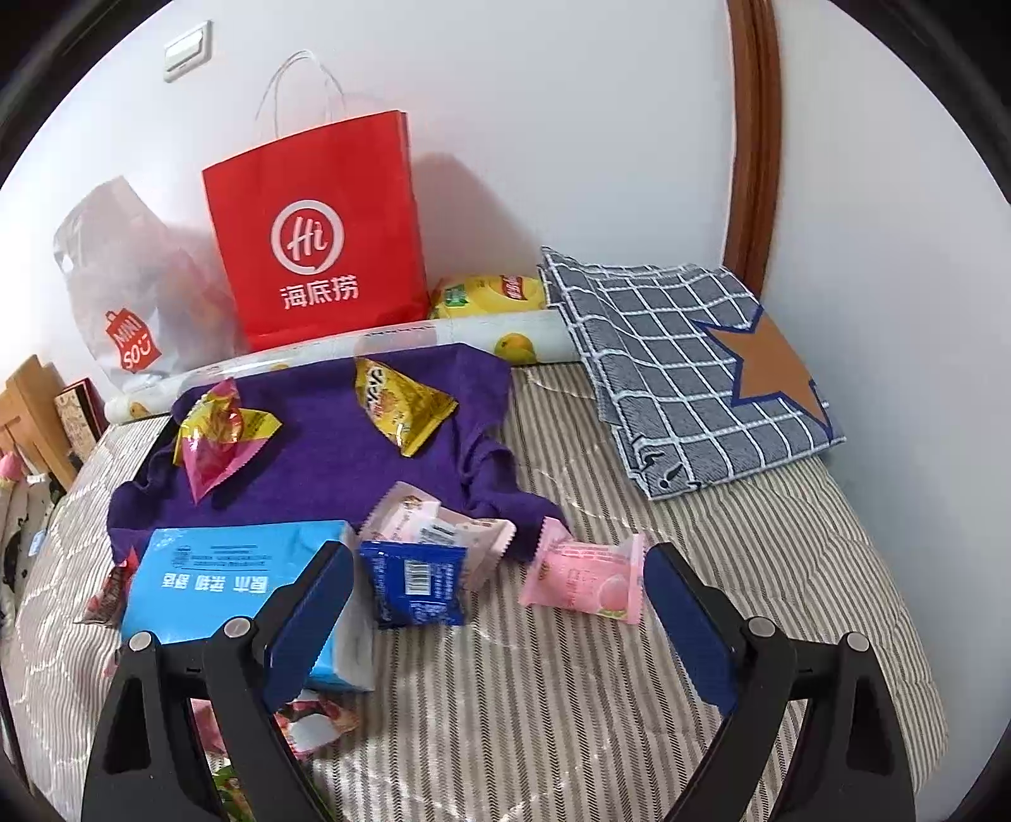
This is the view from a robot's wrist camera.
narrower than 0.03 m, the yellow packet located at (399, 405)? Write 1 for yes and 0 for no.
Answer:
0
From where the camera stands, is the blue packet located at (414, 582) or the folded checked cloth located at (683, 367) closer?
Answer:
The blue packet.
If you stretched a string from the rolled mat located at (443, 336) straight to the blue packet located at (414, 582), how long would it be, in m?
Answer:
0.257 m.
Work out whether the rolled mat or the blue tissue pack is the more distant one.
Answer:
The rolled mat.
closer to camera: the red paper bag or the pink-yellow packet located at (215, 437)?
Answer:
The pink-yellow packet.
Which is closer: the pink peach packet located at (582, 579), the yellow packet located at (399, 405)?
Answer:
The pink peach packet.
